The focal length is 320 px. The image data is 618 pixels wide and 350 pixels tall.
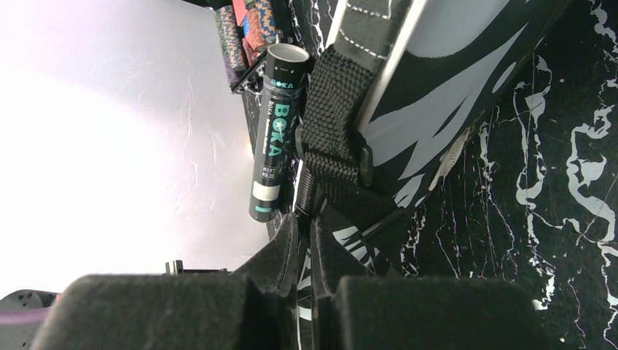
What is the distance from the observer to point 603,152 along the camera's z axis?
0.22m

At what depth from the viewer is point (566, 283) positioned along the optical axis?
0.833 feet

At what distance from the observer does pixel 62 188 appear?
678mm

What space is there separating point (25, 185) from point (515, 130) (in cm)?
85.8

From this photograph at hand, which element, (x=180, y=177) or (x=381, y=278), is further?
(x=180, y=177)

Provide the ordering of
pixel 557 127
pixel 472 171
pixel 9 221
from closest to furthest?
pixel 557 127
pixel 472 171
pixel 9 221

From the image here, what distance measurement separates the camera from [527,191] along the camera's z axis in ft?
0.87

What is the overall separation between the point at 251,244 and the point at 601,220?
78.0 centimetres

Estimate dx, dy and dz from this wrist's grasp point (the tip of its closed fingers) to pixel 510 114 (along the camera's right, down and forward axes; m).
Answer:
(0.173, -0.074, 0.117)

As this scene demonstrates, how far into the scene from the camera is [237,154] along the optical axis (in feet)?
2.83

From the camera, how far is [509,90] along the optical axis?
26.3cm

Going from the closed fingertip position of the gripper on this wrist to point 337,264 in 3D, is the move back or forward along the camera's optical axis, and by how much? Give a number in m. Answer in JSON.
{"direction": "back", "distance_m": 0.064}

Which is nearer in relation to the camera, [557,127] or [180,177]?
[557,127]

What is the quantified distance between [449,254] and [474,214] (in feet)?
0.21

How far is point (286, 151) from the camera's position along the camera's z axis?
0.62 metres

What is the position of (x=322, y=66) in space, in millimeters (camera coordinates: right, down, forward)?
(5, -41, 117)

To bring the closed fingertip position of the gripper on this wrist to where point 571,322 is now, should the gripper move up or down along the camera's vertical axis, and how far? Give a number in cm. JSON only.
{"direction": "down", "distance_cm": 9.9}

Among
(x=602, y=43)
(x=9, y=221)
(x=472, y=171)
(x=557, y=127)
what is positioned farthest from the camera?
(x=9, y=221)

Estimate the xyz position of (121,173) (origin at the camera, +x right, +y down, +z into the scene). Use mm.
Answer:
(-440, -10, 732)

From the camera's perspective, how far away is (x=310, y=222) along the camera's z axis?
13.2 centimetres

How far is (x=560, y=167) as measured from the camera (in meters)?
0.24

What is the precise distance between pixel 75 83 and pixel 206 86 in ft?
0.93

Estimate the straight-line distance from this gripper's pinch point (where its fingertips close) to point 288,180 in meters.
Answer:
0.53

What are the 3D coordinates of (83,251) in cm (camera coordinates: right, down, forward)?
(-50.8, 16.5, 70.0)

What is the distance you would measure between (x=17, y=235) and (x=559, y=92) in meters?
0.91

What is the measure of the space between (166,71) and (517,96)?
76.2cm
